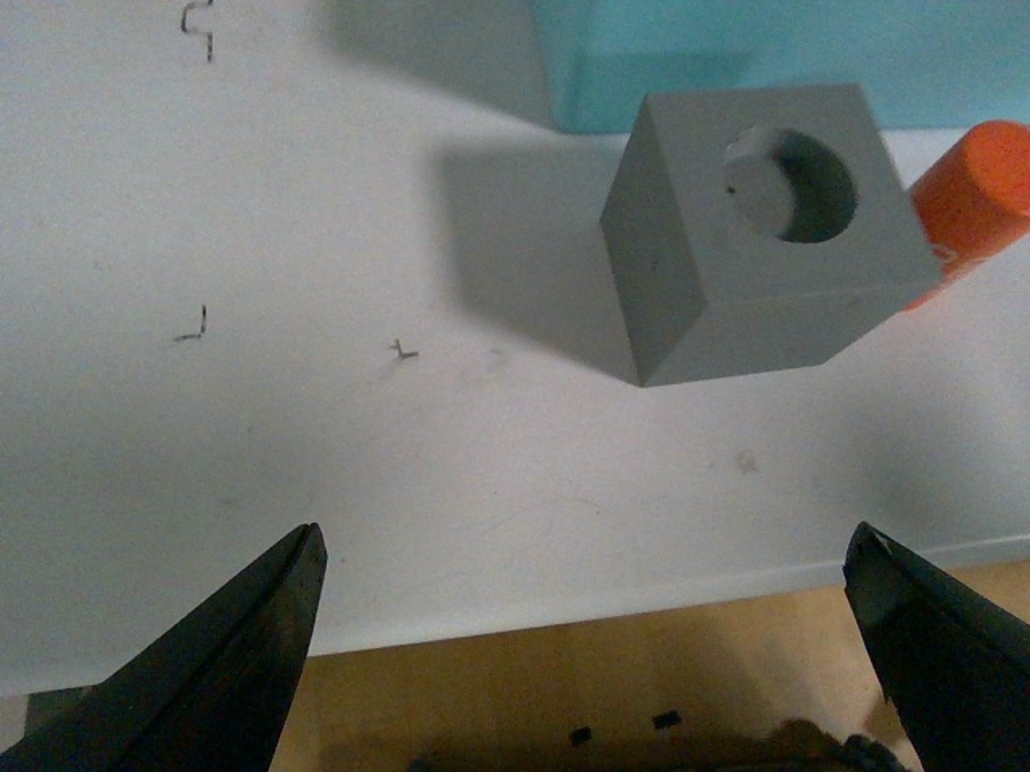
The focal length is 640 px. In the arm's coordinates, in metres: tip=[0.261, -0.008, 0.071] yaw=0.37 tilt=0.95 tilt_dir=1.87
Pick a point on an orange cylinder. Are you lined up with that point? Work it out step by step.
Orange cylinder: pixel (971, 200)
Where the gripper would land if lowered vertically: (490, 619)
Gap right in the image ≈ 0.169 m
Gap up in the image ≈ 0.145 m
Image right, in the arm's axes = (cos(yaw), sin(yaw)) = (cos(0.37), sin(0.37)) = (0.932, 0.362)
Image up, in the arm's axes = (-sin(yaw), cos(yaw)) = (-0.362, 0.932)
Move = gap right · image right + gap up · image up = 0.169 · (0.932, 0.362) + 0.145 · (-0.362, 0.932) = (0.105, 0.196) m
Target = tip + move = (0.261, -0.008) + (0.105, 0.196) = (0.366, 0.188) m
Length of the move = √(0.105² + 0.196²) = 0.222 m
Lined up (within 0.02 m)? 0.222 ≥ 0.02, so no
